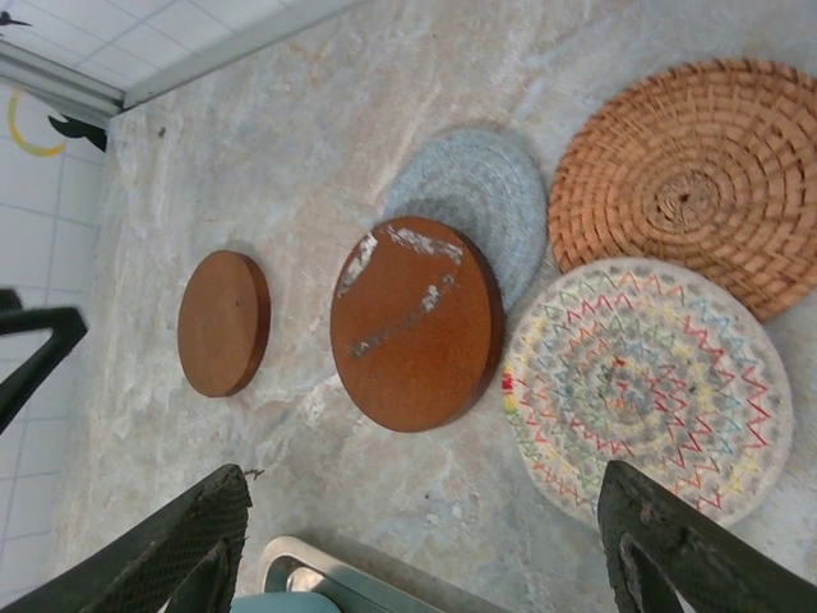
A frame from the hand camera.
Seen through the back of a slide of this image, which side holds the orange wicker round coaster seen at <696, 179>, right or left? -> left
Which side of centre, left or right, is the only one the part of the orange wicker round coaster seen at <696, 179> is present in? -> right
